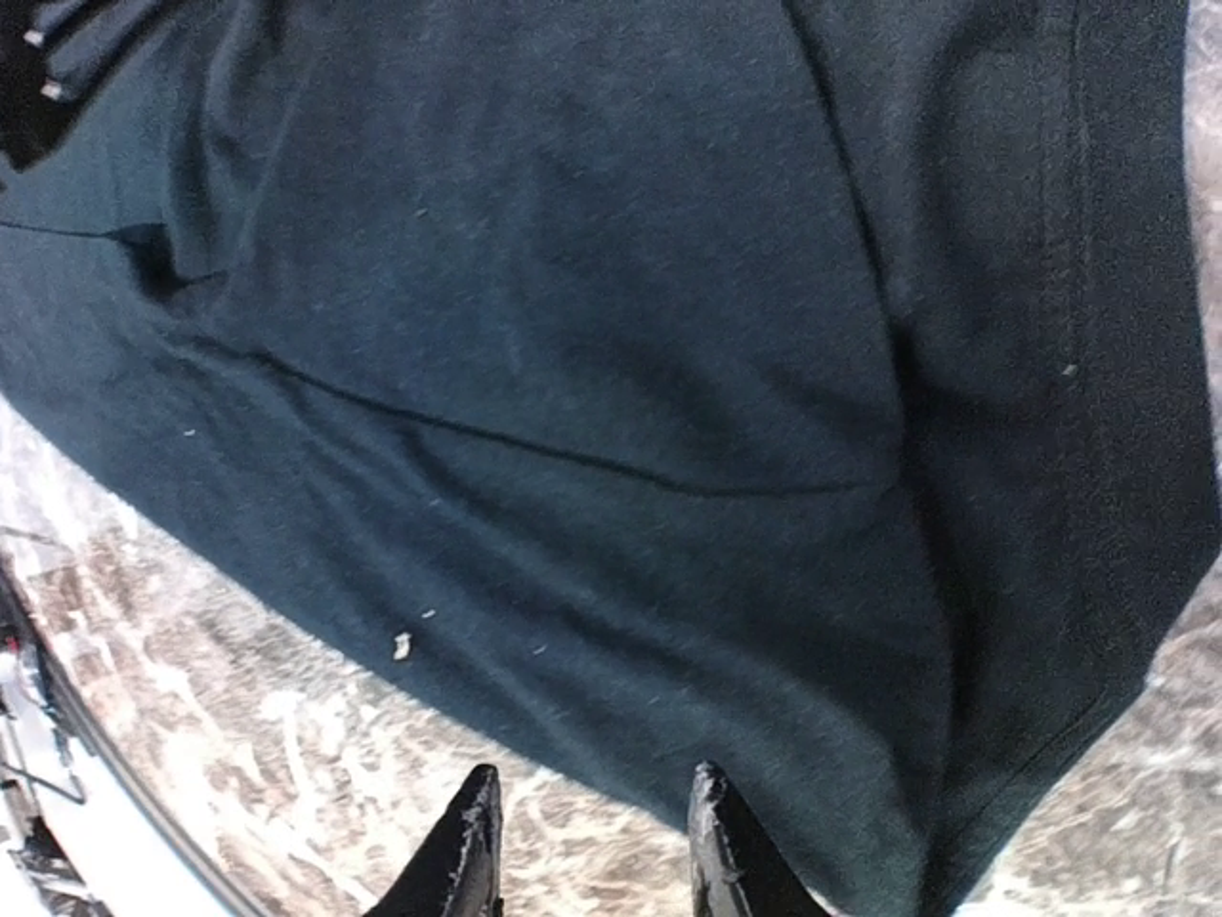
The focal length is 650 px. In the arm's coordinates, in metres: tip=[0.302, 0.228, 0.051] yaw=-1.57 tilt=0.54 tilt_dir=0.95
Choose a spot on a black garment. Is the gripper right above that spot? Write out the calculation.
Black garment: pixel (718, 352)
Spot straight below the gripper: (671, 698)
Offset right in the image ~ 0.008 m
Offset up in the image ~ 0.067 m
Image right, in the arm's axes = (cos(yaw), sin(yaw)) = (cos(-1.57), sin(-1.57)) = (0.001, -1.000)
Image up, in the arm's axes = (-sin(yaw), cos(yaw)) = (1.000, 0.001)
Move = offset right * image right + offset up * image up = 0.008 * (0.001, -1.000) + 0.067 * (1.000, 0.001) = (0.067, -0.008) m
Goal = tip + move = (0.302, 0.228) + (0.067, -0.008) = (0.369, 0.220) m
Length of the move = sqrt(0.067**2 + (-0.008)**2) = 0.067 m
Lined up (within 0.02 m)? 0.067 >= 0.02, so no
